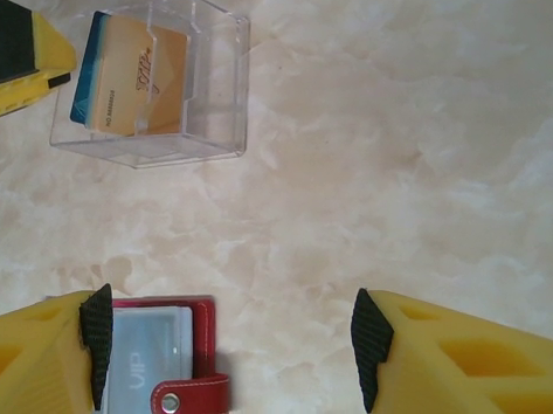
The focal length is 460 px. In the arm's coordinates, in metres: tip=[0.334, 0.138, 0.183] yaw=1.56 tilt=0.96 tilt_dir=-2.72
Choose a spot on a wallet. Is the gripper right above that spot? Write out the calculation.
Wallet: at (202, 394)
Where the gripper would land: (402, 320)
Error right in the picture ≈ -0.106 m
Error up in the picture ≈ -0.036 m
Picture right, in the arm's axes = (cos(yaw), sin(yaw)) = (cos(1.56), sin(1.56)) = (0.011, 1.000)
Picture up, in the arm's axes = (-sin(yaw), cos(yaw)) = (-1.000, 0.011)
Move = error right * picture right + error up * picture up = -0.106 * (0.011, 1.000) + (-0.036) * (-1.000, 0.011) = (0.035, -0.106) m
Target = tip + move = (0.334, 0.138) + (0.035, -0.106) = (0.369, 0.032) m
Distance to move = sqrt(0.035^2 + (-0.106)^2) = 0.112 m
Lined up (within 0.02 m)? 0.112 >= 0.02, so no
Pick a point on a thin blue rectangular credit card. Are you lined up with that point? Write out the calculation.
Thin blue rectangular credit card: at (94, 49)
Where the gripper would land: (402, 320)
Error right in the picture ≈ -0.161 m
Error up in the picture ≈ 0.171 m
Picture right, in the arm's axes = (cos(yaw), sin(yaw)) = (cos(1.56), sin(1.56)) = (0.011, 1.000)
Picture up, in the arm's axes = (-sin(yaw), cos(yaw)) = (-1.000, 0.011)
Move = error right * picture right + error up * picture up = -0.161 * (0.011, 1.000) + 0.171 * (-1.000, 0.011) = (-0.173, -0.159) m
Target = tip + move = (0.334, 0.138) + (-0.173, -0.159) = (0.161, -0.021) m
Distance to move = sqrt((-0.173)^2 + (-0.159)^2) = 0.235 m
Lined up (within 0.02 m)? 0.235 >= 0.02, so no
